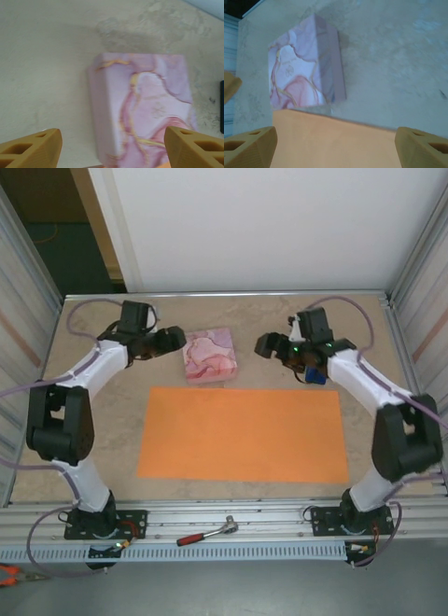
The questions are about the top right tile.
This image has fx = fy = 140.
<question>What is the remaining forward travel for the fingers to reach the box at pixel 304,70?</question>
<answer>14.7 cm.</answer>
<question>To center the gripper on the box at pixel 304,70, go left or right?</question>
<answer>Left.</answer>
